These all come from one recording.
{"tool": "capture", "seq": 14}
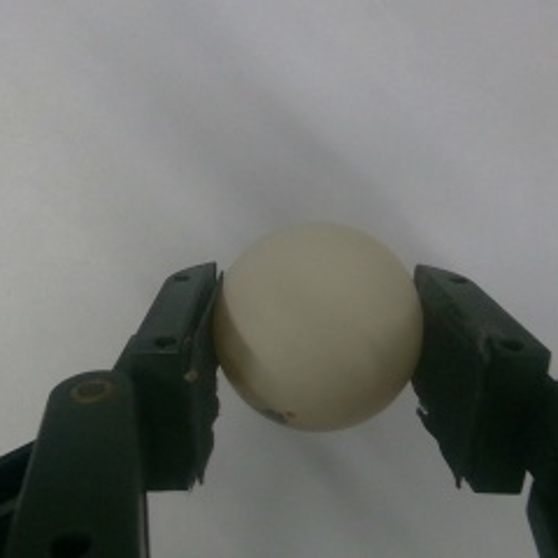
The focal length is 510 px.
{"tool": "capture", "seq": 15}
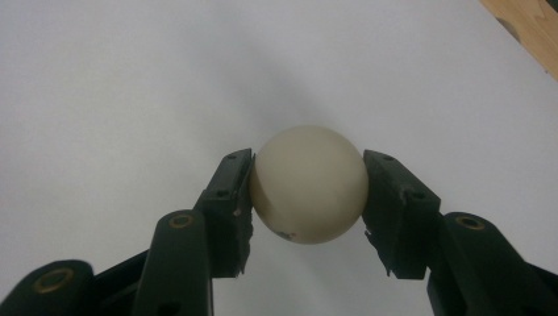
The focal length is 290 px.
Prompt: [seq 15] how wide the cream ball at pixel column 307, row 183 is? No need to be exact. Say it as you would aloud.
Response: Four centimetres

